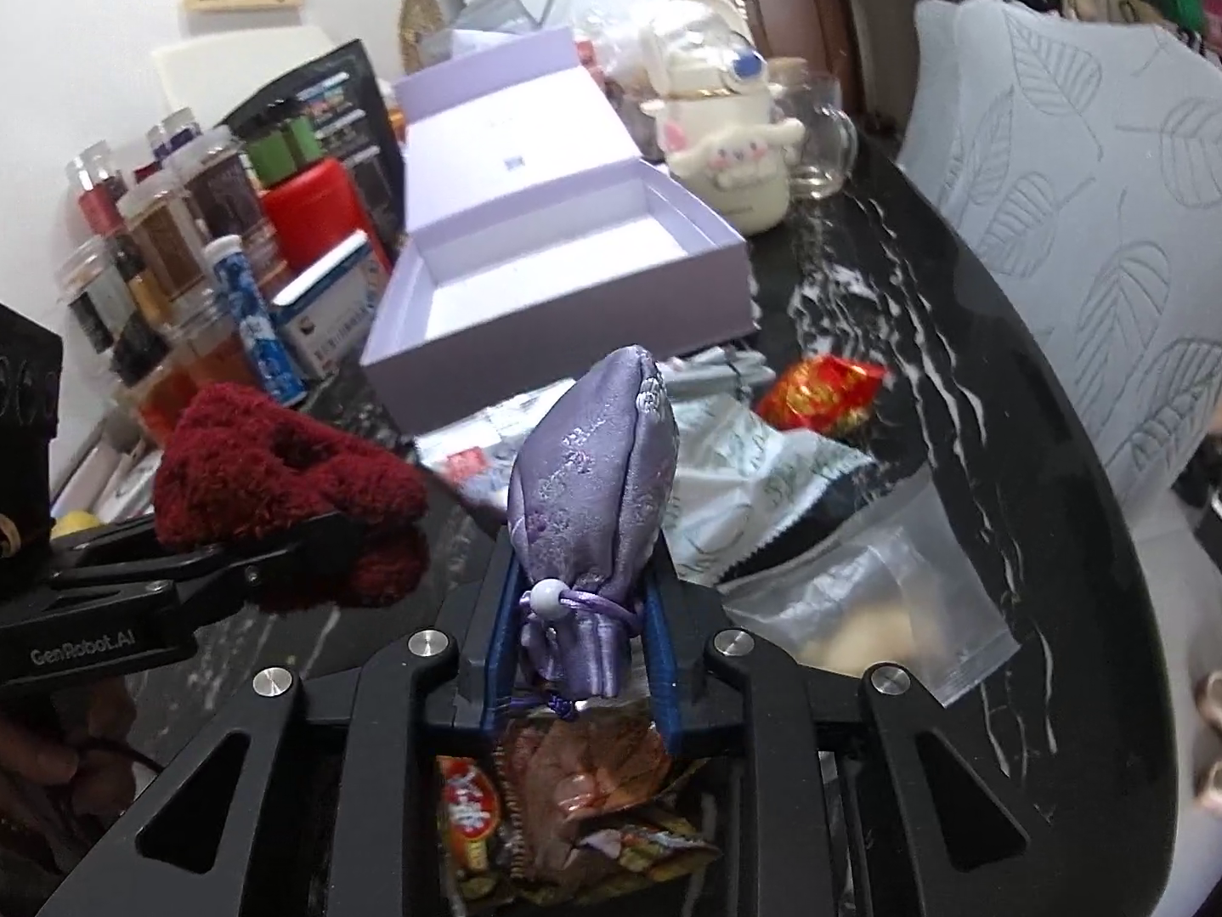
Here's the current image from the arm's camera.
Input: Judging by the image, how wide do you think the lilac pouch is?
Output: 3.1 centimeters
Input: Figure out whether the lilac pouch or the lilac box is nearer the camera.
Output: the lilac pouch
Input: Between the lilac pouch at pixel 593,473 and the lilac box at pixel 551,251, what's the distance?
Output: 38.9 centimeters
